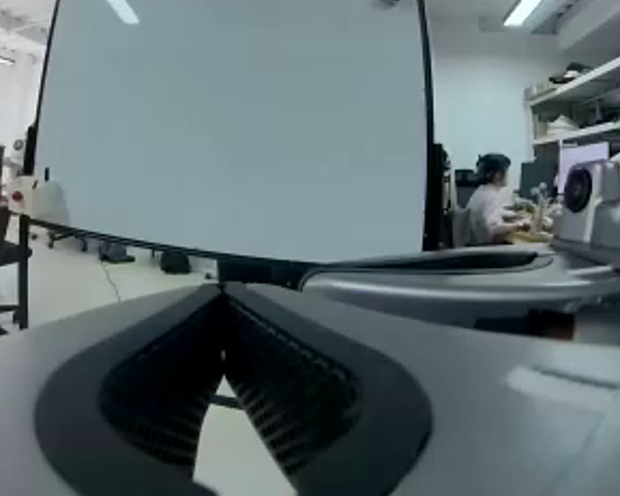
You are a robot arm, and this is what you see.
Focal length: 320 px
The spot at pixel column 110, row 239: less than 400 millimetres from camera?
no
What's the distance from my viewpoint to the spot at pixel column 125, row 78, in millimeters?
737 millimetres
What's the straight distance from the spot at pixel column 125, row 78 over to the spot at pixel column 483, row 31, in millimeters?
4458 millimetres
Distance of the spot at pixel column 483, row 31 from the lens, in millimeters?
3457 millimetres
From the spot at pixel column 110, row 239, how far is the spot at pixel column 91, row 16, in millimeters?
738 millimetres
